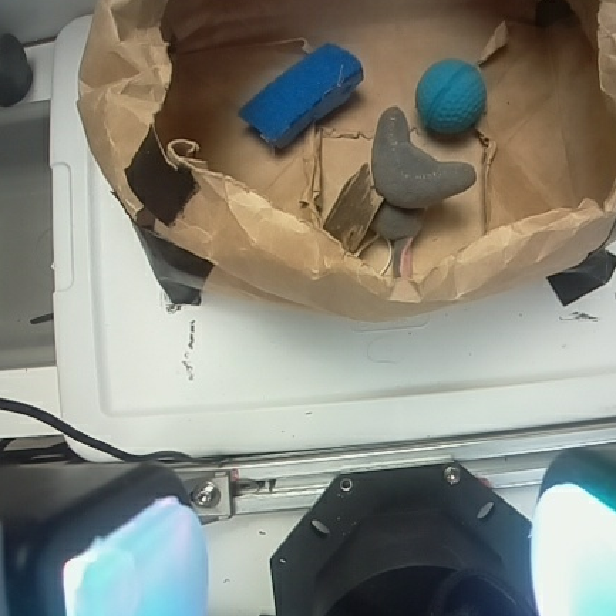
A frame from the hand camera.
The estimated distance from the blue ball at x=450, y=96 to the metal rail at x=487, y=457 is 20.6cm.
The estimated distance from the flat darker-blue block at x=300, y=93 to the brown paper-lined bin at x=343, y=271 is 15.6cm.
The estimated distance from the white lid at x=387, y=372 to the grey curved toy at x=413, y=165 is 11.7cm.
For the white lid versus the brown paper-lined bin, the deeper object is the white lid.
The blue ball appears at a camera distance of 25.3cm.
